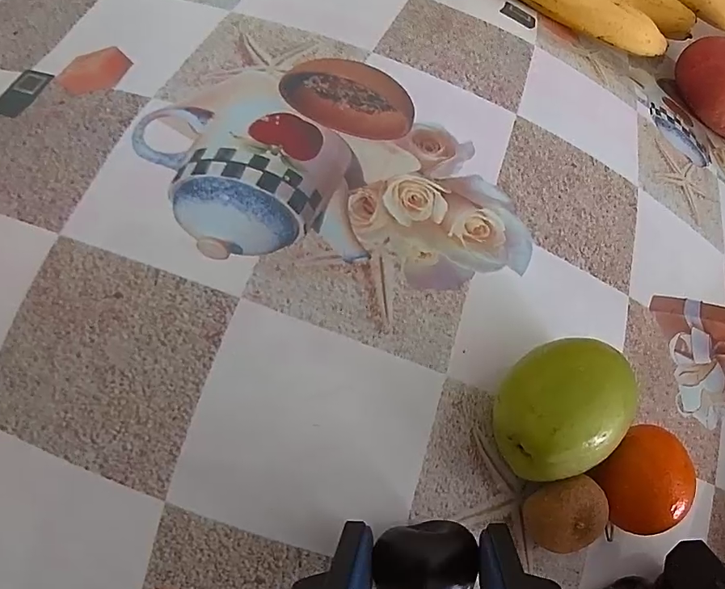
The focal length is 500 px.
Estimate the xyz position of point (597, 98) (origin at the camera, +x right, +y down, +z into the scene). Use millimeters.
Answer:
(115, -108, 224)

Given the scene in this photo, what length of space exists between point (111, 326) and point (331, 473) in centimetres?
7.7

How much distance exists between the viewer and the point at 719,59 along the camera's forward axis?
227 mm

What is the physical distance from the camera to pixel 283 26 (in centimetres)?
19.2

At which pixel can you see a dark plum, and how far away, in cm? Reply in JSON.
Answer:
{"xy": [424, 581], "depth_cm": 10.0}

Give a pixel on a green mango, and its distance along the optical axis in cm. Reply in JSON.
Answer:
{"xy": [564, 418], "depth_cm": 11.7}

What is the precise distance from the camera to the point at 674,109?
254 mm

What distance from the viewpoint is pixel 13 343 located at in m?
0.12

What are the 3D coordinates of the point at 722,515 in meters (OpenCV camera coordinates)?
(0.153, 0.087, 0.155)

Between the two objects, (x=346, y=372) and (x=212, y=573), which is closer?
(x=212, y=573)

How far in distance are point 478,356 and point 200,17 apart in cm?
18.3

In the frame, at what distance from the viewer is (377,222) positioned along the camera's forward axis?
16.4cm

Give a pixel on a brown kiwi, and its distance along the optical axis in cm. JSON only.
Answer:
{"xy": [564, 513], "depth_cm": 12.0}

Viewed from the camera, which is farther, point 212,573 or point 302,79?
point 302,79

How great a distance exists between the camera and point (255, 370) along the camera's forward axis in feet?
0.45

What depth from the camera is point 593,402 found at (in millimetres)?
119

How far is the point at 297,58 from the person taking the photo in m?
0.19

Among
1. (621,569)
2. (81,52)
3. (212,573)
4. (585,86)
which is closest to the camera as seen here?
(212,573)

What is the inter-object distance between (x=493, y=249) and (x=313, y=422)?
87 millimetres

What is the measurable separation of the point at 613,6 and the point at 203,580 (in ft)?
1.08
